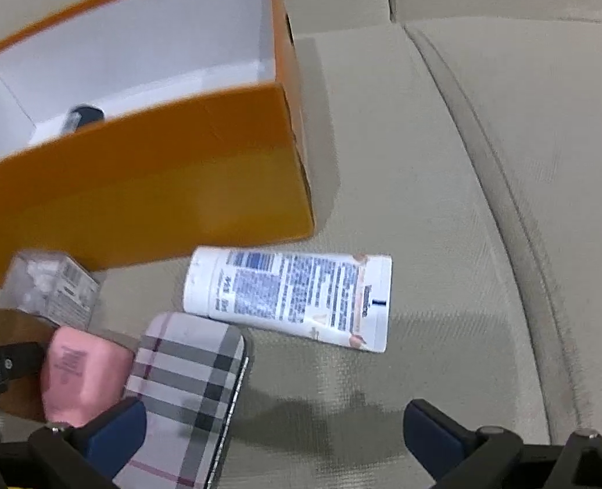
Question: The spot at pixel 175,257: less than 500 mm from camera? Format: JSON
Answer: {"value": true}

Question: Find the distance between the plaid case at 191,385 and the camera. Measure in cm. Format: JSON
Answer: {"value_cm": 20.5}

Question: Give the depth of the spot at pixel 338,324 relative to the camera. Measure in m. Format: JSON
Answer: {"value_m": 0.223}

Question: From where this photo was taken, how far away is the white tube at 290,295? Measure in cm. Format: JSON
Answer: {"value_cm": 22.9}

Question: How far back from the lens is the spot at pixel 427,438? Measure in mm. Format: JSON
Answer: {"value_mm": 105}

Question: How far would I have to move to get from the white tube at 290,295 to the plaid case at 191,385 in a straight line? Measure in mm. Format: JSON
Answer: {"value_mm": 69}

